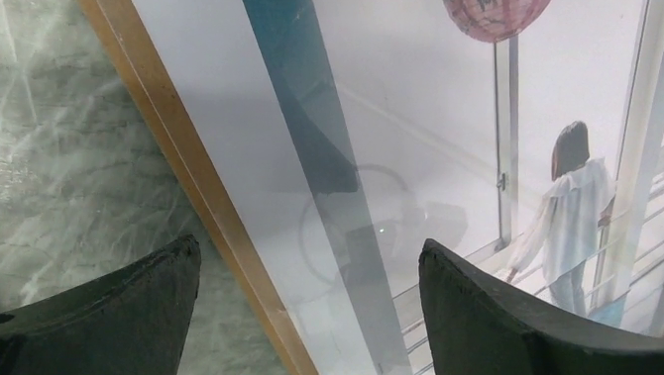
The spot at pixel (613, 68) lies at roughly 18.8 cm from the camera.
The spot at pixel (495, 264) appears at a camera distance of 21.8 cm.
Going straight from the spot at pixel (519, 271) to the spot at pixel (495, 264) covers 2.3 cm.
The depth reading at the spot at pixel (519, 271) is 23.1 cm.
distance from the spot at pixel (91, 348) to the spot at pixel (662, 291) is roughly 38.6 cm
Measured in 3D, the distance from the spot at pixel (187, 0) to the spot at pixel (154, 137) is 3.9 cm.
